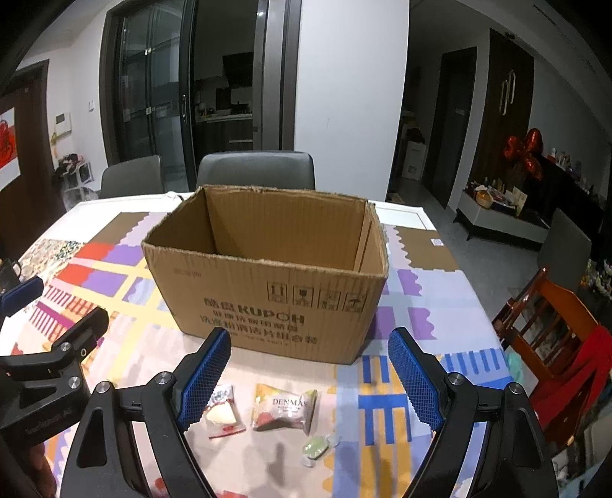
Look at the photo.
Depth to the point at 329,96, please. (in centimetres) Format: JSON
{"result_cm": 104.8}
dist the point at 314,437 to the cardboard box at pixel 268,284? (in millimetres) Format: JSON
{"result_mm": 165}
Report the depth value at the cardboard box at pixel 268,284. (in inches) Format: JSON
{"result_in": 7.4}
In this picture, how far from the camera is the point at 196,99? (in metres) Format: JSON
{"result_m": 2.726}
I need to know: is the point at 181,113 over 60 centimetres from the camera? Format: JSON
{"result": true}
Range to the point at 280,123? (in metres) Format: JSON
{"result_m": 1.232}
